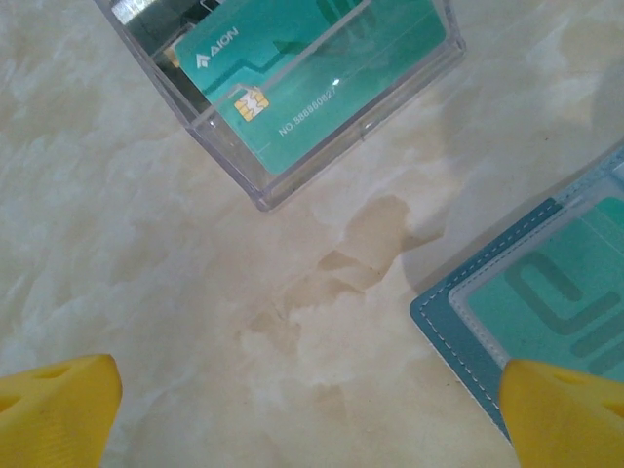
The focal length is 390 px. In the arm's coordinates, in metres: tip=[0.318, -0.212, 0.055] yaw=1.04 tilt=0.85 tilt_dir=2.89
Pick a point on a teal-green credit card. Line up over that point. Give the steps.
Teal-green credit card: at (283, 101)
Going straight down, the gripper lands at: (346, 377)
Error right in the image ≈ -0.014 m
Error up in the image ≈ 0.095 m
Image right, in the arm's axes = (cos(yaw), sin(yaw)) = (cos(1.04), sin(1.04)) = (0.506, 0.862)
Image up, in the arm's axes = (-sin(yaw), cos(yaw)) = (-0.862, 0.506)
Move = error right * image right + error up * image up = -0.014 * (0.506, 0.862) + 0.095 * (-0.862, 0.506) = (-0.089, 0.036) m
New position = tip + move = (0.318, -0.212) + (-0.089, 0.036) = (0.229, -0.176) m
Length of the move = sqrt((-0.089)^2 + 0.036^2) = 0.096 m
Lined up before the move (within 0.02 m)? 0.096 >= 0.02, so no
